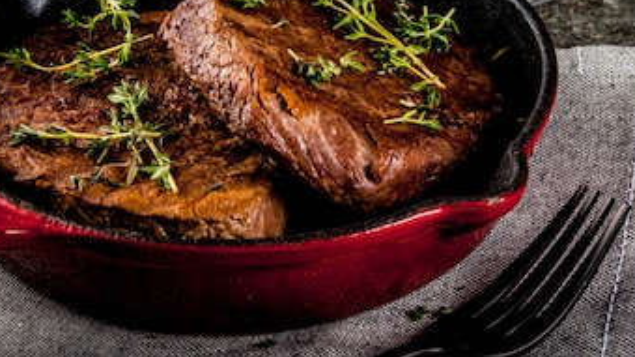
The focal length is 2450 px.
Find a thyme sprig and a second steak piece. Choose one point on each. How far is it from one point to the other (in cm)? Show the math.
Thyme sprig: at (380, 36), depth ≈ 64.1 cm
Second steak piece: at (329, 109), depth ≈ 58.9 cm
Difference in the image plane ≈ 2.0 cm
Depth difference = 64.1 - 58.9 = 5.2 cm
Distance = √(difference in the image plane² + depth difference²) = √(2.0² + 5.2²) = 5.6 cm
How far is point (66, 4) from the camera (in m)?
0.672
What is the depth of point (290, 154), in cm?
58.7
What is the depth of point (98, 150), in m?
0.590
